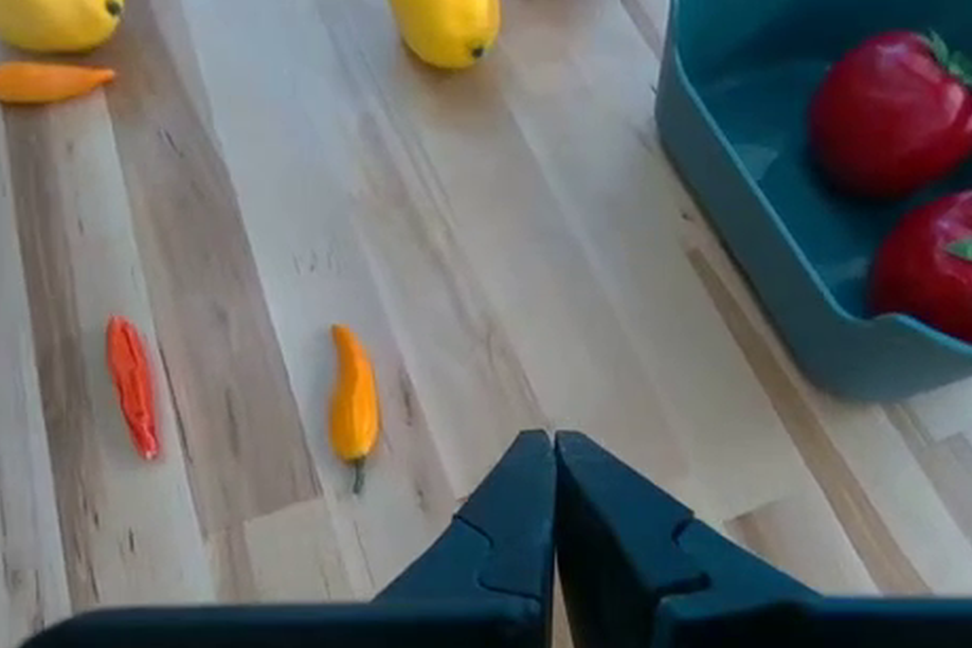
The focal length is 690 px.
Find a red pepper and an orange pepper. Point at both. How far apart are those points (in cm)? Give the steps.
Red pepper: pixel (132, 386), depth ≈ 25.2 cm
Orange pepper: pixel (354, 403), depth ≈ 25.6 cm
Difference in the image plane ≈ 8.2 cm
Depth difference = 25.6 - 25.2 = 0.4 cm
Total distance = √(difference in the image plane² + depth difference²) = √(8.2² + 0.4²) = 8.2 cm
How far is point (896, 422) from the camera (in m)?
0.28
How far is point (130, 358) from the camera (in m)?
0.26
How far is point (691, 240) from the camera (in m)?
0.31
